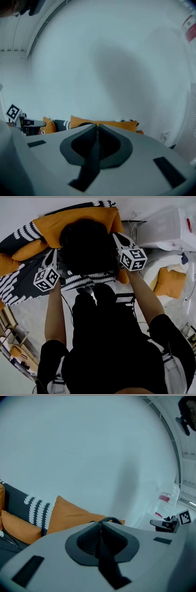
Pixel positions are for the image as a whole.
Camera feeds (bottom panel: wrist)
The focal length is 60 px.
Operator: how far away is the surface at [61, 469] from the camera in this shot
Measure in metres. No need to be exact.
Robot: Around 0.32 m.
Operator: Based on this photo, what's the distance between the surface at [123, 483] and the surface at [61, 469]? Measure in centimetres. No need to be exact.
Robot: Around 47 cm.
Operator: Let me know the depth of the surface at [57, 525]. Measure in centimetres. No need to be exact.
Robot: Around 28 cm.
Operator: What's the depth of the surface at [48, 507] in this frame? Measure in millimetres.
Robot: Around 338 mm.
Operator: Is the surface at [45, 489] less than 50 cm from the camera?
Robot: Yes.
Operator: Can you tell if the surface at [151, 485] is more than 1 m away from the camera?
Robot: No.
